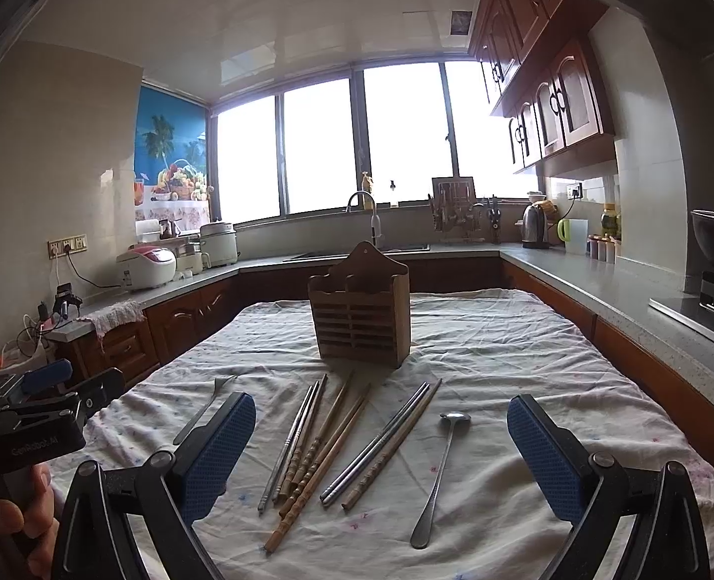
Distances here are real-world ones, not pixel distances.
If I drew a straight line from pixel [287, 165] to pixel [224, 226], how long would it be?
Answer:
0.76 meters
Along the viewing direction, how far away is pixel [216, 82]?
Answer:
1.91 meters
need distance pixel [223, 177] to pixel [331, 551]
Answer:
2.83 meters
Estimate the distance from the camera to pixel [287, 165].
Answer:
2.32 meters
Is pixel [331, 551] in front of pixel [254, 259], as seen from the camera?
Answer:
Yes
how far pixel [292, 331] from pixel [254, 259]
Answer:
1.77 meters
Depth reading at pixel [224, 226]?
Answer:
1.96 meters
